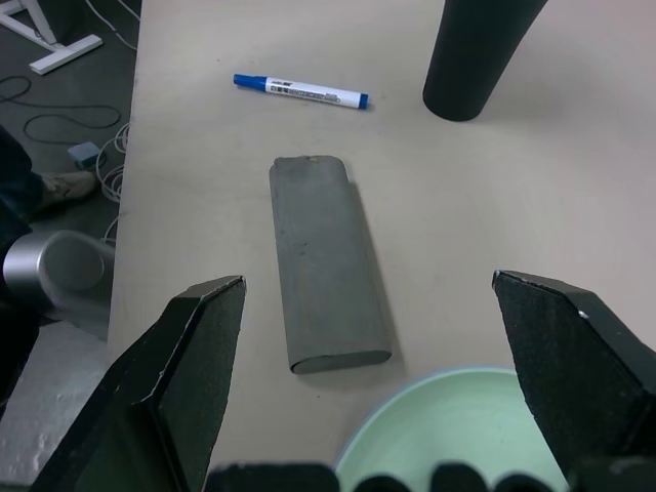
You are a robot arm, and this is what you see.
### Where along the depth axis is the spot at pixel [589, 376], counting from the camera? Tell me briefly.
Approximately 69 mm.

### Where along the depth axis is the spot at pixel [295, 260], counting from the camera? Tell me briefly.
Approximately 248 mm.

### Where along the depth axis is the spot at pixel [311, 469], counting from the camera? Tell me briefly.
Approximately 52 mm.

